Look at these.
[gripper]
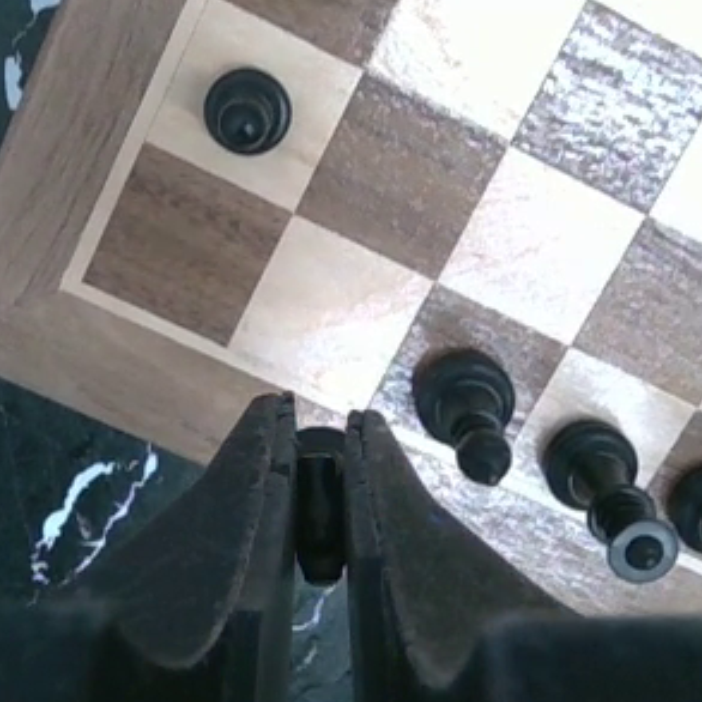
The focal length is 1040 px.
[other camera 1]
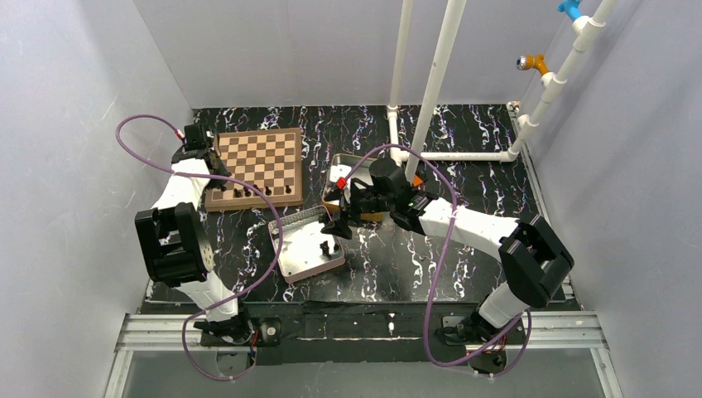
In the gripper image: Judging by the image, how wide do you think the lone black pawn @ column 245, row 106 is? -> About 0.015 m
